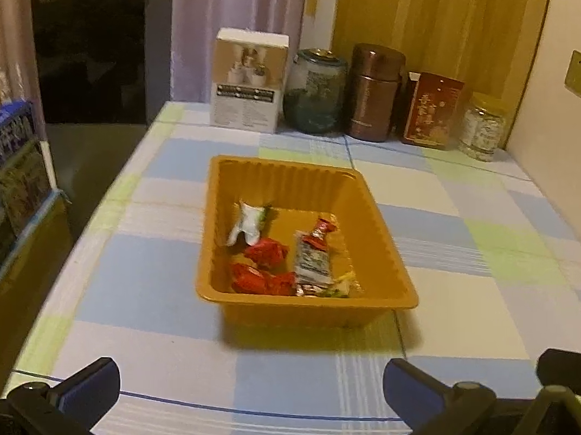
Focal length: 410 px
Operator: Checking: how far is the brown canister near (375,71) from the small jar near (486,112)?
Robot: 275 mm
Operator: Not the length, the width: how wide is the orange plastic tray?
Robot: 213 mm
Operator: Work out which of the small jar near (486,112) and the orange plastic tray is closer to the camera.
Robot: The orange plastic tray
